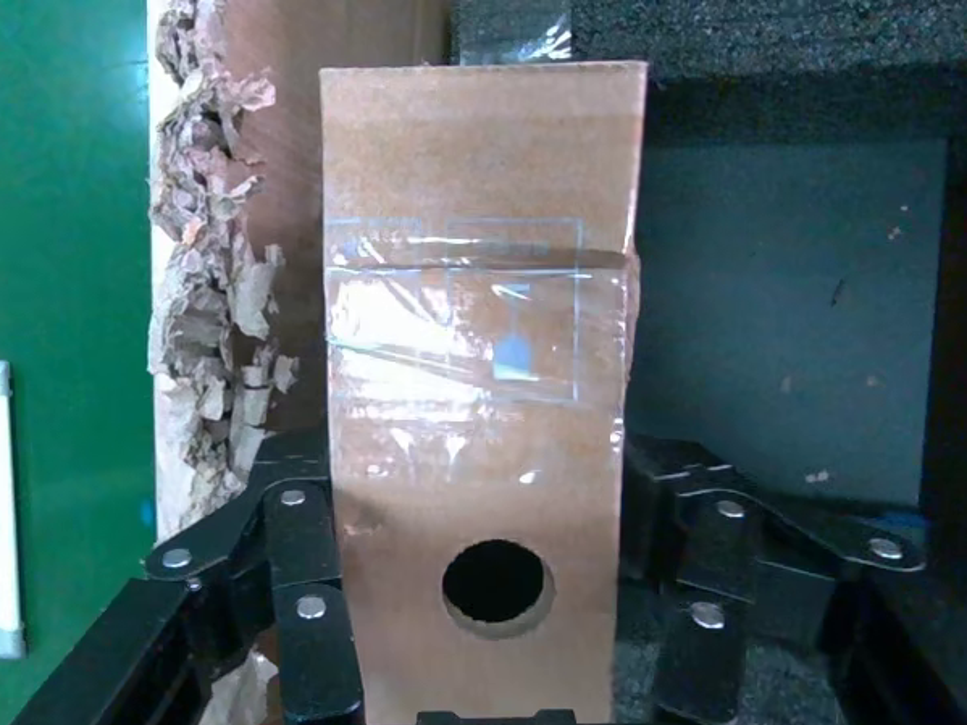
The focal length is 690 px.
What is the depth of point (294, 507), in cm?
11.8
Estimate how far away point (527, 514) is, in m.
0.123
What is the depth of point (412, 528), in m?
0.125
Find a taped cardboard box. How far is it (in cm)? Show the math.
Location: (481, 157)
Opposite edges: (327, 395), (623, 392)
Span in the image = √((623 − 327)² + (395 − 392)²) = 296 px
Real span ≈ 5.1 cm
Distance from the camera = focal length × real span ÷ span in the image = 690 × 5.1 ÷ 296 = 11.9 cm
